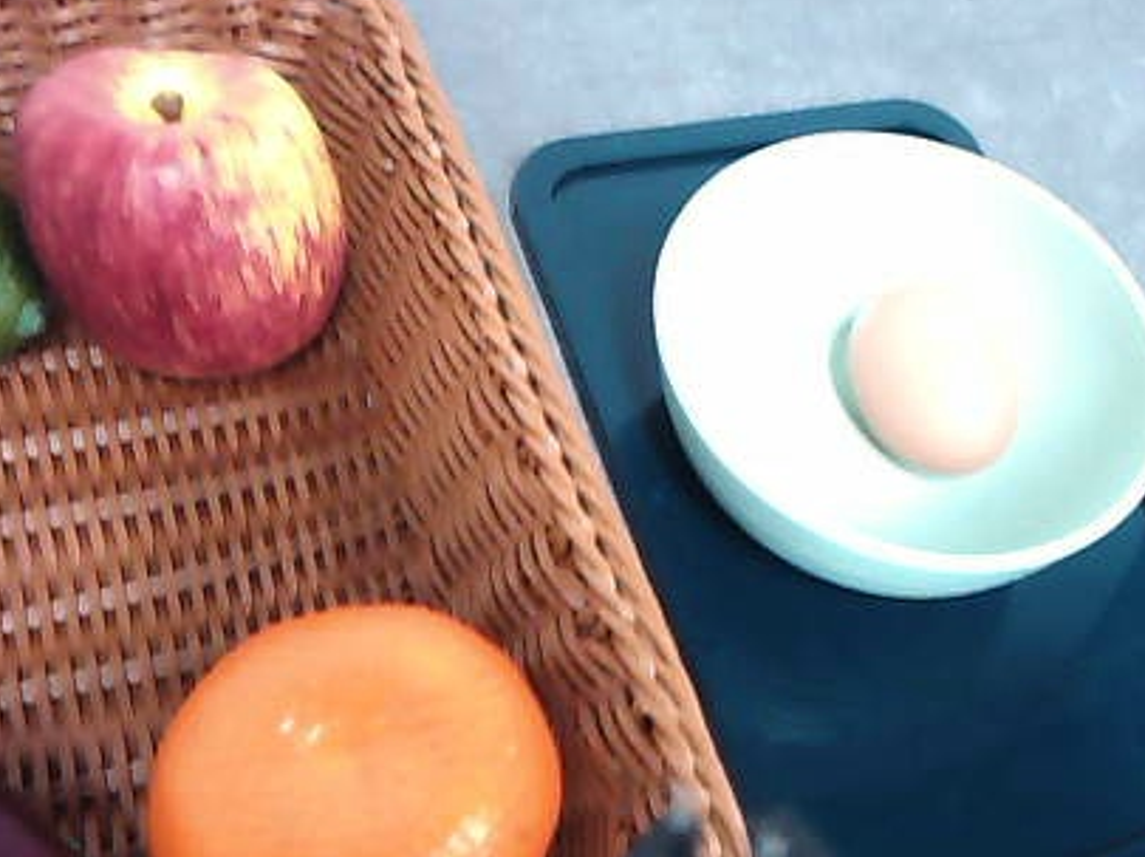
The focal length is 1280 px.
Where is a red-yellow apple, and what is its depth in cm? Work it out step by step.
Location: (182, 205)
Edges: (182, 52), (182, 374)
Span in the image = 374 - 52 = 322 px
Physical span ≈ 7.4 cm
Depth = focal length · physical span / span in the image = 1280 · 7.4 / 322 = 29.4 cm
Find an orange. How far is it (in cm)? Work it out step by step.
Location: (357, 782)
Edges: (148, 806), (558, 806)
Span in the image = 558 - 148 = 410 px
Physical span ≈ 7.4 cm
Depth = focal length · physical span / span in the image = 1280 · 7.4 / 410 = 23.1 cm
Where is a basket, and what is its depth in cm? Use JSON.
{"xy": [38, 535], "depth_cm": 30.3}
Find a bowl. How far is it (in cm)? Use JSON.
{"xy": [824, 219], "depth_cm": 37.4}
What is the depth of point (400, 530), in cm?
32.6
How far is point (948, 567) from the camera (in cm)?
30.1
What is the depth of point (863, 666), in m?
0.34
